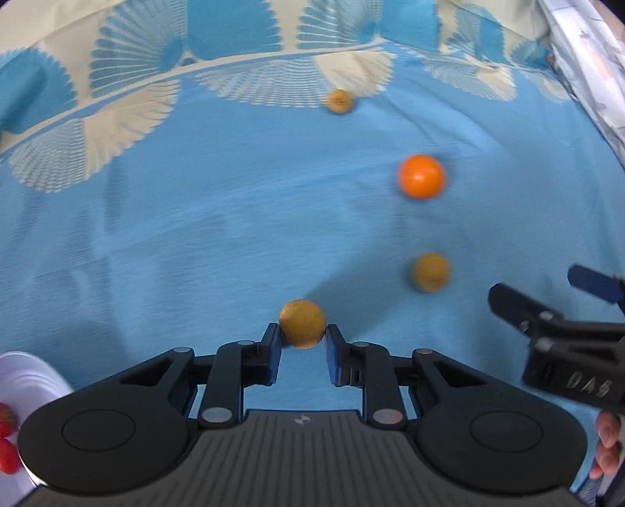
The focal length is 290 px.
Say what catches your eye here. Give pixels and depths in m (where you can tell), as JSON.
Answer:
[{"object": "blue cloth", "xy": [195, 254], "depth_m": 0.192}, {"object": "tan fruit", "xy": [302, 323], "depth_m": 0.136}, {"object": "white plate", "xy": [27, 380]}]

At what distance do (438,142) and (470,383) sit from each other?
10.00 inches

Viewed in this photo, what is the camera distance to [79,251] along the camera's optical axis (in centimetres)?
18.9

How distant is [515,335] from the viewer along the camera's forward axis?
0.525 feet

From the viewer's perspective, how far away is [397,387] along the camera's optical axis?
2.83 inches

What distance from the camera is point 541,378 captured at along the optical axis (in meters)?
0.090

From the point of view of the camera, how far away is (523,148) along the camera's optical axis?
27.0cm

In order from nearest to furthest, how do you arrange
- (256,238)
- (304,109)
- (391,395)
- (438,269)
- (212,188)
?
(391,395) → (438,269) → (256,238) → (212,188) → (304,109)

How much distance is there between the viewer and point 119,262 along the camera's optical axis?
187 mm

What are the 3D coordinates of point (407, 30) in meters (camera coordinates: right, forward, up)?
(0.170, 0.345, 0.384)

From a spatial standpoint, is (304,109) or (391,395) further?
(304,109)

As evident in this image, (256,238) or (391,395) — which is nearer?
(391,395)

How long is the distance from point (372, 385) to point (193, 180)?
21.3 cm

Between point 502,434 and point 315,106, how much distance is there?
1.008 ft

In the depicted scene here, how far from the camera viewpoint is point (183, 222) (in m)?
0.204

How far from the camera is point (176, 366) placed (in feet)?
0.263

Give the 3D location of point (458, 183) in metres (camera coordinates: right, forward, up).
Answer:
(0.138, 0.230, 0.071)

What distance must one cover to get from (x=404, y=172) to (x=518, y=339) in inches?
6.11
